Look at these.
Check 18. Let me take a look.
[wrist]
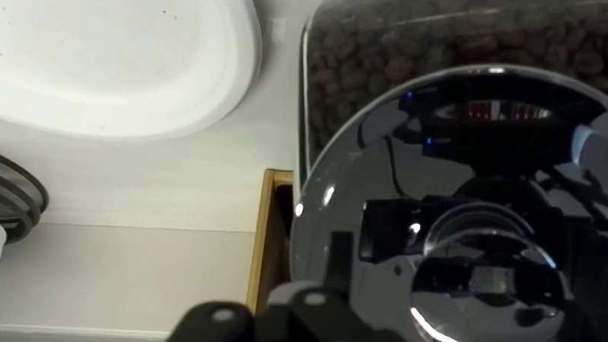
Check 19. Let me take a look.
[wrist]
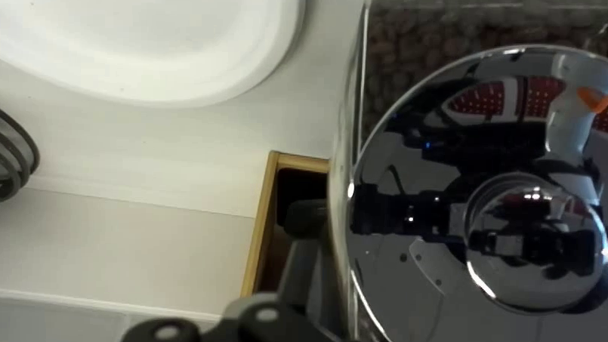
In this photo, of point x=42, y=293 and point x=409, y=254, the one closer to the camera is point x=409, y=254.
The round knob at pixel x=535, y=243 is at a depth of 17.7 cm.
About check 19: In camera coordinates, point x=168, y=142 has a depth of 46.2 cm.
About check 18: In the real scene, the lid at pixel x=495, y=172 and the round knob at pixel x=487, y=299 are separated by 4.1 cm, point to point.
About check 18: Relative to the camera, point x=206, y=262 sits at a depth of 54.1 cm.
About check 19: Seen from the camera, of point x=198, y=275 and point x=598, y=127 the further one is point x=198, y=275.
